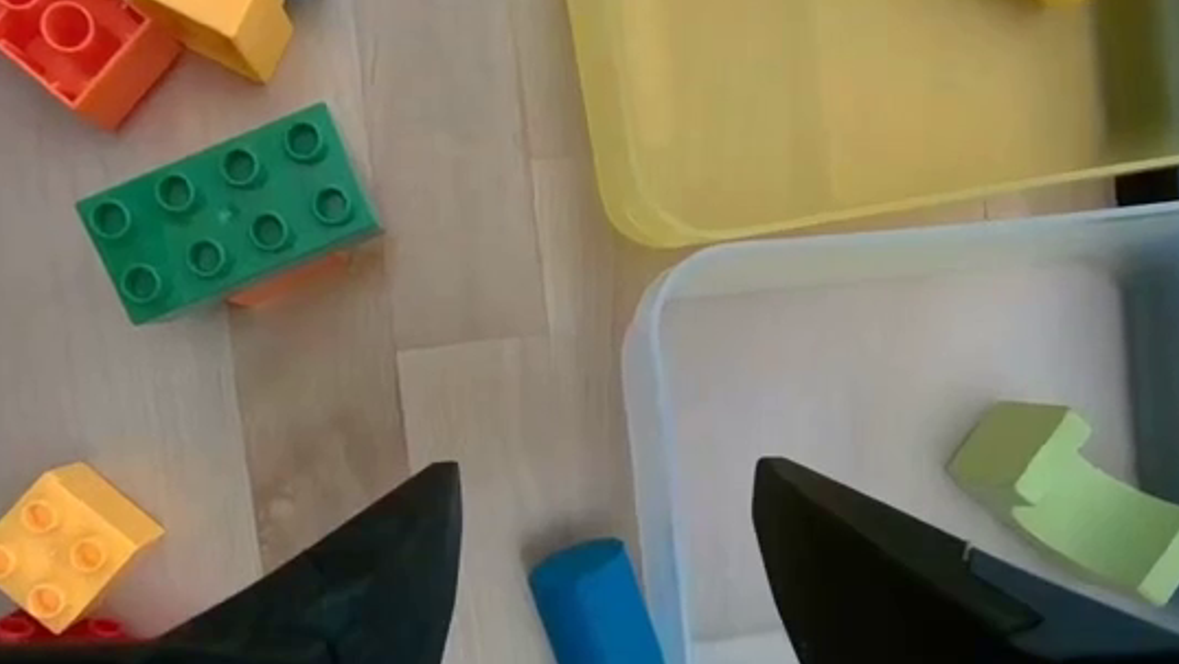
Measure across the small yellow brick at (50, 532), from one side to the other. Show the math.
True span ≈ 3.2 cm
Edges: (19, 503), (107, 585)
Span in pixels = √((107 - 19)² + (585 - 503)²) = 120 px
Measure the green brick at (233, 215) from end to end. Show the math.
True span ≈ 6.3 cm
Edges: (106, 268), (352, 167)
Span in pixels = √((352 - 106)² + (268 - 167)²) = 266 px
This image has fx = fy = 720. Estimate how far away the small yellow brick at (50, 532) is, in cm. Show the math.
Depth = focal length × true span / span in pixels = 720 × 3.2 / 120 = 19.2 cm
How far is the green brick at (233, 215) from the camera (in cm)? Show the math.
Depth = focal length × true span / span in pixels = 720 × 6.3 / 266 = 17.1 cm
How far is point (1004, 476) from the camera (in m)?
0.21
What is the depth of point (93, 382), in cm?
20.8
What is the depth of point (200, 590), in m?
0.21
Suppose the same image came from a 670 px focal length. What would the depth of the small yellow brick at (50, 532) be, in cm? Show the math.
Depth = focal length × true span / span in pixels = 670 × 3.2 / 120 = 17.9 cm
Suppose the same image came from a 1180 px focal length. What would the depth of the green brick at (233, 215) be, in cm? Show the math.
Depth = focal length × true span / span in pixels = 1180 × 6.3 / 266 = 27.9 cm
